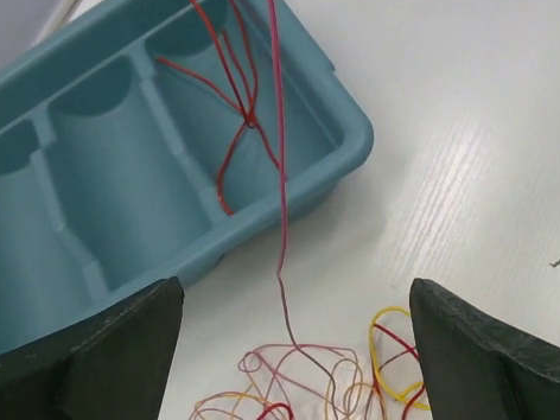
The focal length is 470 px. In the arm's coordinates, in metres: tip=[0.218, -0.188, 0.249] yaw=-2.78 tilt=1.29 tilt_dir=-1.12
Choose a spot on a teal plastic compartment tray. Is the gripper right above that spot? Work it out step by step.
Teal plastic compartment tray: pixel (74, 167)
Where the gripper would land: (390, 368)
Error right in the image ≈ -0.284 m
Error up in the image ≈ 0.191 m
Image right, in the arm's axes = (cos(yaw), sin(yaw)) = (cos(-2.78), sin(-2.78)) = (-0.935, -0.354)
Image up, in the arm's axes = (-sin(yaw), cos(yaw)) = (0.354, -0.935)
Move = error right * image right + error up * image up = -0.284 * (-0.935, -0.354) + 0.191 * (0.354, -0.935) = (0.333, -0.078) m
New position = tip + move = (0.218, -0.188) + (0.333, -0.078) = (0.551, -0.266) m
Distance to move = sqrt(0.333^2 + (-0.078)^2) = 0.342 m
Lined up (within 0.02 m)? 0.342 >= 0.02, so no
